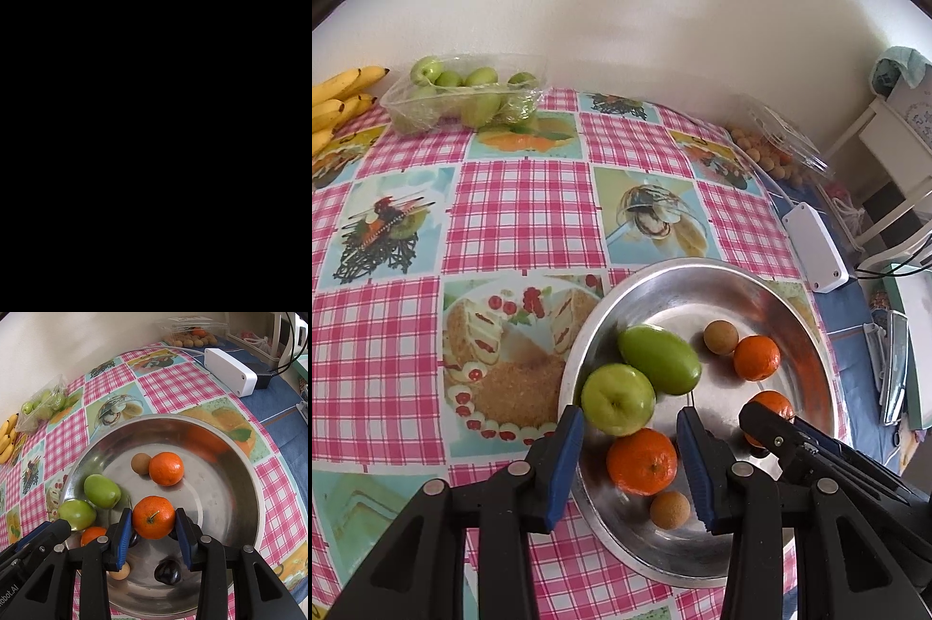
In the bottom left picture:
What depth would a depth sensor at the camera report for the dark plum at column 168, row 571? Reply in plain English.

4.5 inches or so.

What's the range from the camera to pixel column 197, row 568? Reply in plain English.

The depth is 2.4 inches.

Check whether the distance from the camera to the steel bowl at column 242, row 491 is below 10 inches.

Yes

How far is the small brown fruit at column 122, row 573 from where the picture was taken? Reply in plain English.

About 4.8 inches.

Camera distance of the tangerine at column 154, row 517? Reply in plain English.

It's about 4.3 inches away.

